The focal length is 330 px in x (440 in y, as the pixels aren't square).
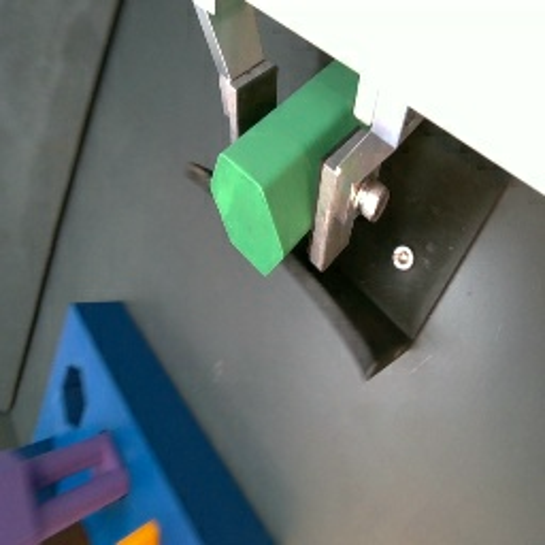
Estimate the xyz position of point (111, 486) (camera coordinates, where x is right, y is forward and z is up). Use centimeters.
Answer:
(-10.8, 23.1, -11.1)

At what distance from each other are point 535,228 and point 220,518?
218 mm

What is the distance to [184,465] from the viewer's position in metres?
0.234

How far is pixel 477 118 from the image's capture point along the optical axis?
6.3 centimetres

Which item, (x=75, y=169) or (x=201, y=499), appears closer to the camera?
(x=201, y=499)

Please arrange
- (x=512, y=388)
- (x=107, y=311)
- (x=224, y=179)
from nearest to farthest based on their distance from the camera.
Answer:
(x=224, y=179) < (x=512, y=388) < (x=107, y=311)

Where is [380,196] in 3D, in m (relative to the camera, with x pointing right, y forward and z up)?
(0.040, 0.116, 0.020)

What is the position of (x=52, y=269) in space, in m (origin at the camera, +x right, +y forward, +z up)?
(-0.272, 0.420, 0.005)

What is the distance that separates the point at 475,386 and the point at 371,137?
11.7 cm

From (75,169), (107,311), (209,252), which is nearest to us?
(209,252)

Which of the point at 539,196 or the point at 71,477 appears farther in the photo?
the point at 71,477

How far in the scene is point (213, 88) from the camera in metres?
0.271

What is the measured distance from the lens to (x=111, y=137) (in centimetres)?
35.2

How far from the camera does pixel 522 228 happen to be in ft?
0.513

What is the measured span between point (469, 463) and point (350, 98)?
0.145m

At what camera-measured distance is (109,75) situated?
357mm

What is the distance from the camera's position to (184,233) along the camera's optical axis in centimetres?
28.6

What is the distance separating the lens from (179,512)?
0.210m

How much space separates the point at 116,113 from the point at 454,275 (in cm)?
33.6

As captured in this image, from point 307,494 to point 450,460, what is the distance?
3.50 inches

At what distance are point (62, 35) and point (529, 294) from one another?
428 millimetres

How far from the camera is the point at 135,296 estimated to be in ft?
1.055

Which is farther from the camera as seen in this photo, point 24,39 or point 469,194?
point 24,39
